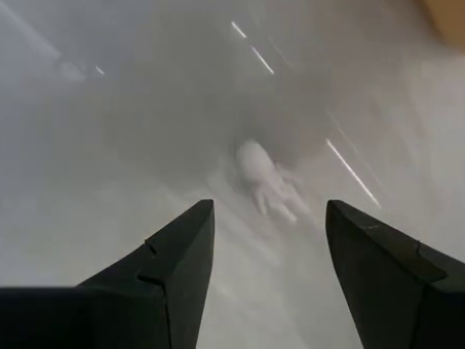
Given the gripper's current pointing direction, how far ahead of the fingertips is the white skeleton?
Approximately 2.3 cm
Vertically, in the tool's frame, how far is it from the tool tip's line to the white skeleton?
0.4 cm up
